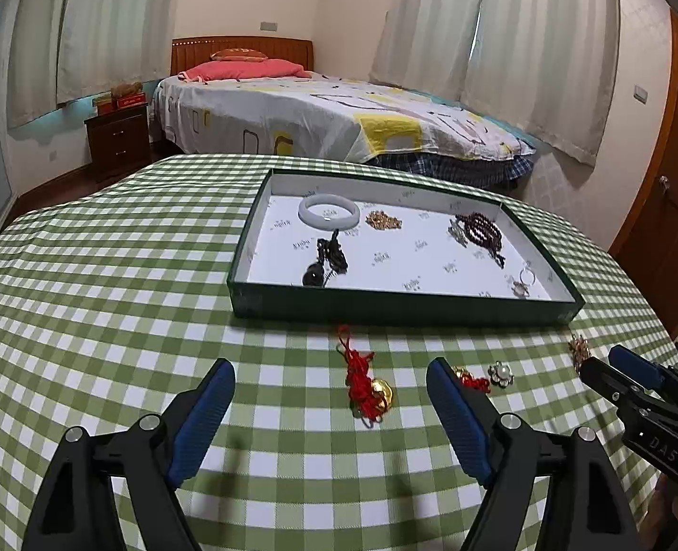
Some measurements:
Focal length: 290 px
**Could you tell me how far apart the red tassel charm near (365,384) and the pearl brooch near (501,373) really are? No need to be exact.**
Around 11cm, point to point.

**Checking: how far is the pearl brooch near (501,373) from my camera right now? No need to be exact.**
Depth: 18cm.

**Which of the green tray near (403,308) and the spot at pixel (488,113) is at the greater distance from the camera?**
It's the spot at pixel (488,113).

**Is the spot at pixel (347,37) nearer the camera than the red tassel charm near (365,384) is?**
nope

**Along the viewing direction, how far away is the spot at pixel (326,47)? No need to be exact.**
Depth: 214cm.

**Which is farther from the spot the photo was taken from, the spot at pixel (403,197) or the spot at pixel (283,112)?**
Probably the spot at pixel (283,112).

